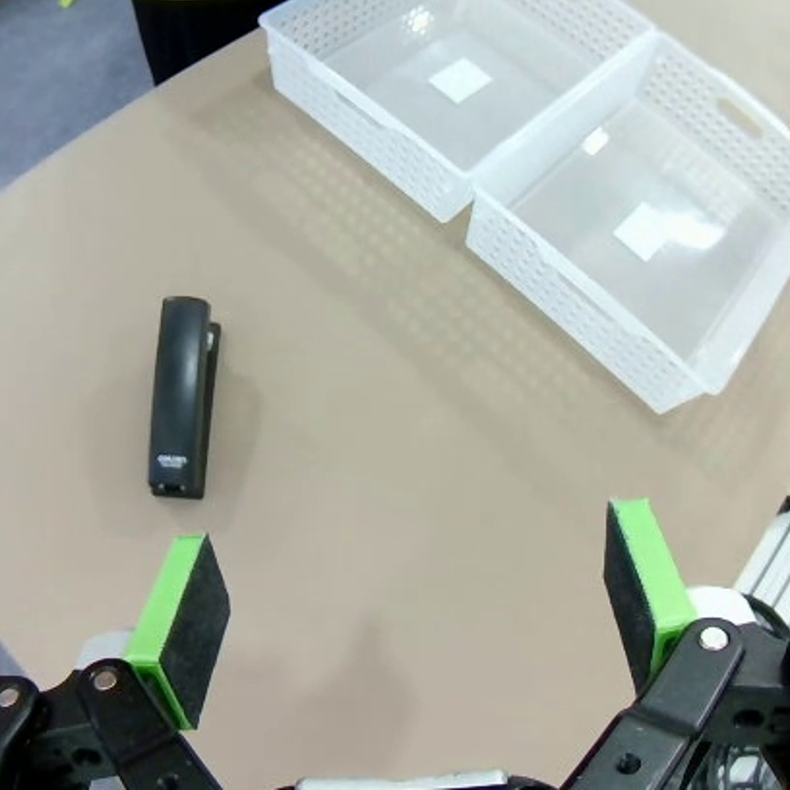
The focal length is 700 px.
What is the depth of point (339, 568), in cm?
41.1
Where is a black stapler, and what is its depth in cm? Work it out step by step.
Pixel: (186, 363)
Opposite edges: (172, 497), (193, 298)
Apparent size = √((193 − 172)² + (497 − 298)²) = 200 px
Actual size ≈ 11.8 cm
Distance = focal length × actual size / apparent size = 700 × 11.8 / 200 = 41.3 cm
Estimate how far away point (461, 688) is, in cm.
38.6
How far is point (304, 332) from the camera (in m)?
0.476
